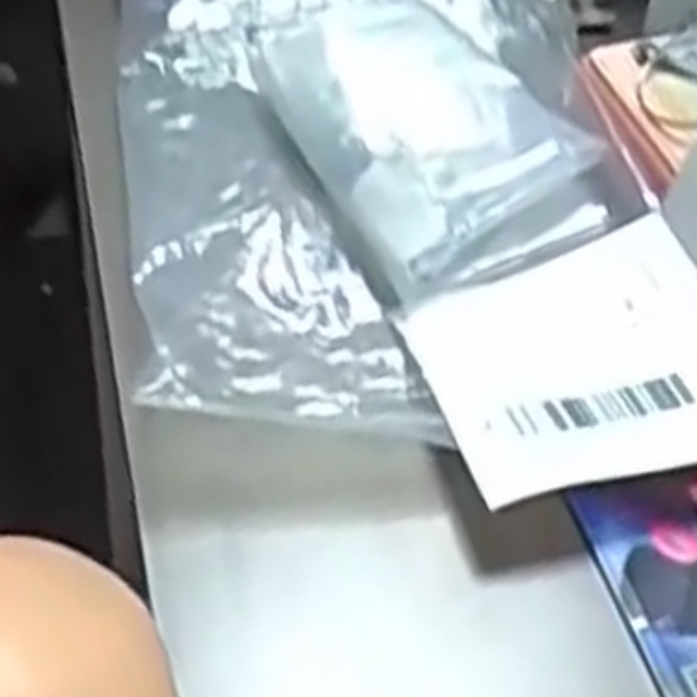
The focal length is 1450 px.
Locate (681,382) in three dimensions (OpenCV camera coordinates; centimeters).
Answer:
(10.3, 1.1, 45.3)

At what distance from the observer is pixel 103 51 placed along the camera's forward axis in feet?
1.90

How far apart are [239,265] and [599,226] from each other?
0.13 metres

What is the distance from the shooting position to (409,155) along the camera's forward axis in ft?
1.65

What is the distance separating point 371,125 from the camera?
0.51 metres

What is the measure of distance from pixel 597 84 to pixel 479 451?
174mm

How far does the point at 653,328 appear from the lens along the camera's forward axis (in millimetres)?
467

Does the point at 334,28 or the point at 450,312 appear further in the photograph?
the point at 334,28

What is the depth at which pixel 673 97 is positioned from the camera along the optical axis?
518 millimetres

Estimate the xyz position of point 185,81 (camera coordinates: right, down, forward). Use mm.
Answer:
(-64, -105, 567)

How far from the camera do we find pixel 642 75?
1.749 feet

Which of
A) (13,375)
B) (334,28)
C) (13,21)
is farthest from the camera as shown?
(13,21)

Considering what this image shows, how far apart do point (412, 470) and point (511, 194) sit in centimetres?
11.3

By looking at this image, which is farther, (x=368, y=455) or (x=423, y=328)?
(x=423, y=328)

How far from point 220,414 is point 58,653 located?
4.27 inches

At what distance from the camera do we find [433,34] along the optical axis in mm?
538

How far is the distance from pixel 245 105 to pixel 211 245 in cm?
7.9

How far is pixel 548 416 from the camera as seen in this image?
17.39 inches

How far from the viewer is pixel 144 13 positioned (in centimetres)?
59.9

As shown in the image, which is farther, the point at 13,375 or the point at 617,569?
the point at 13,375

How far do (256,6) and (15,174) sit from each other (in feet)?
3.62

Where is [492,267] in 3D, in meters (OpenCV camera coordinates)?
(0.050, -0.028, 0.499)

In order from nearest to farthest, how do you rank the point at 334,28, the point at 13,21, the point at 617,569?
the point at 617,569 < the point at 334,28 < the point at 13,21
